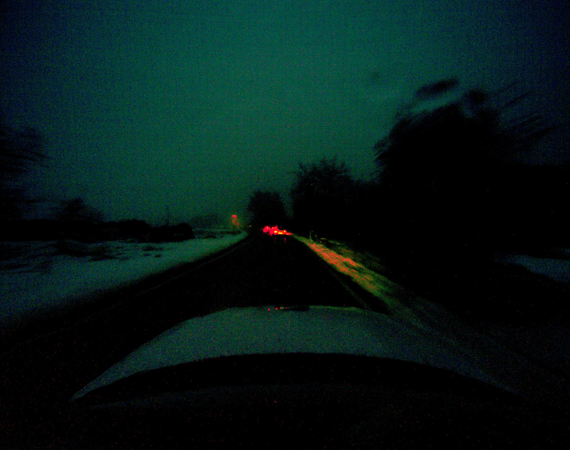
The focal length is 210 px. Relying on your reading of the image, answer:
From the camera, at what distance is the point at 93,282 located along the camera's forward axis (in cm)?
555

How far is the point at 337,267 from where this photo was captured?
287 inches

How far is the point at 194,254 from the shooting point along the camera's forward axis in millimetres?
11201

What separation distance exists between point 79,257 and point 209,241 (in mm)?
9501

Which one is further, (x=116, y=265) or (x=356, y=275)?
(x=116, y=265)

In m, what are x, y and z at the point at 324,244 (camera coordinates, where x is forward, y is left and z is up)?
(14.00, -2.32, -1.35)

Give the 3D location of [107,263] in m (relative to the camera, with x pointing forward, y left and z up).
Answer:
(8.63, 7.35, -1.59)

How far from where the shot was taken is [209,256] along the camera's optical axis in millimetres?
11099

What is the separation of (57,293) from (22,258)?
8.04 metres

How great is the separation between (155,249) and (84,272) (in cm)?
551

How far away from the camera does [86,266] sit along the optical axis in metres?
7.80

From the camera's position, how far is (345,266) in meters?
7.12

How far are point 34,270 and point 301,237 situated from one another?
751 inches

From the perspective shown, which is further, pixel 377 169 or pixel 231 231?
pixel 231 231

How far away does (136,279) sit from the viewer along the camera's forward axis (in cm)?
600

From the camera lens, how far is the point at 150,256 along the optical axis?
9.98 meters

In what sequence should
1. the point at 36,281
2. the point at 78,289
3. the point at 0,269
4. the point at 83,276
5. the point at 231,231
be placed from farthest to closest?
the point at 231,231 → the point at 0,269 → the point at 83,276 → the point at 36,281 → the point at 78,289

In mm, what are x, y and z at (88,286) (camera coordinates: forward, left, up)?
(5339, 5011, -1561)

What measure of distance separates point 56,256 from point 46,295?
7339 millimetres

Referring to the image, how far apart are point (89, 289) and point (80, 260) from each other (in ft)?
18.6

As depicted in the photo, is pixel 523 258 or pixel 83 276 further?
pixel 523 258

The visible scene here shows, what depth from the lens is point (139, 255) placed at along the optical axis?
1057 cm

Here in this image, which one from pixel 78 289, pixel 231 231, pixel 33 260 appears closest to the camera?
pixel 78 289
